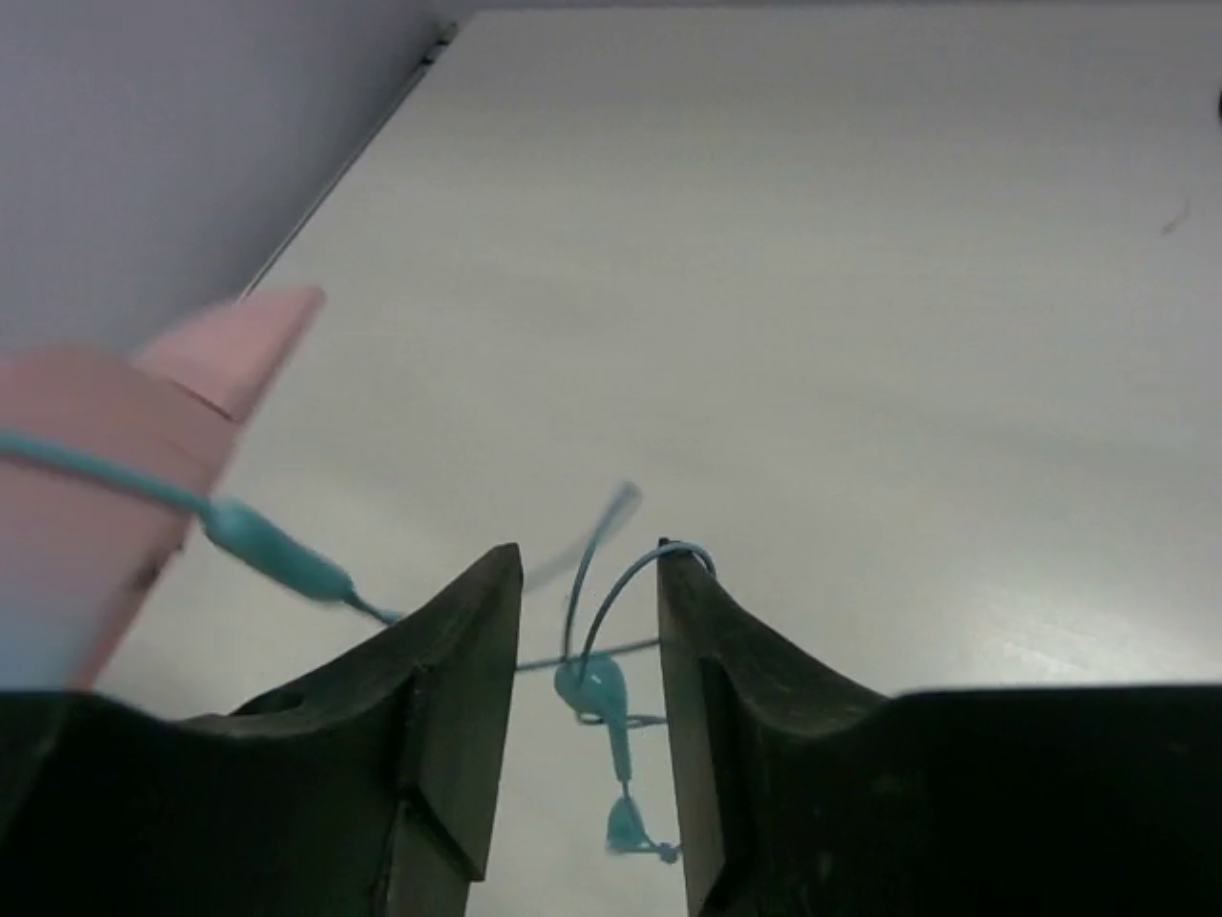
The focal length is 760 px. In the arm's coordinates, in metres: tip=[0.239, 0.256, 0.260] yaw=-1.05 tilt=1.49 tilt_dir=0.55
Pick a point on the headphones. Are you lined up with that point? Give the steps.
Headphones: pixel (587, 679)
Spot straight below the gripper: (783, 792)
Error right in the image ≈ -0.091 m
Error up in the image ≈ 0.059 m
Image right, in the arm's axes = (cos(yaw), sin(yaw)) = (cos(-1.05), sin(-1.05)) = (0.498, -0.867)
Image up, in the arm's axes = (-sin(yaw), cos(yaw)) = (0.867, 0.498)
Move = error right * image right + error up * image up = -0.091 * (0.498, -0.867) + 0.059 * (0.867, 0.498) = (0.006, 0.108) m
Target = tip + move = (0.239, 0.256) + (0.006, 0.108) = (0.245, 0.364) m
Length of the move = sqrt(0.006^2 + 0.108^2) = 0.108 m
Lined up (within 0.02 m)? 0.108 >= 0.02, so no
